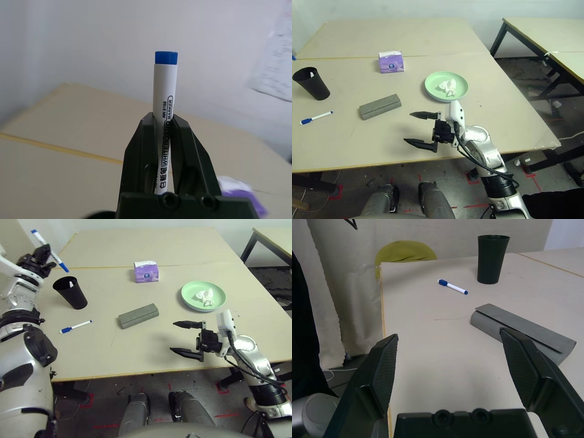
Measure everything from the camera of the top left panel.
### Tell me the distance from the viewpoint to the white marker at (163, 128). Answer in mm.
119

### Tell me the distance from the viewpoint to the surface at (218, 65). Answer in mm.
1062

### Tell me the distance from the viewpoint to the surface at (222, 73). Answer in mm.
1082

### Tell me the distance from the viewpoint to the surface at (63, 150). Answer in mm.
445

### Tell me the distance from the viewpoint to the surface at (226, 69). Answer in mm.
1076

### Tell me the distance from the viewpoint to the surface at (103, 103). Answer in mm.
799

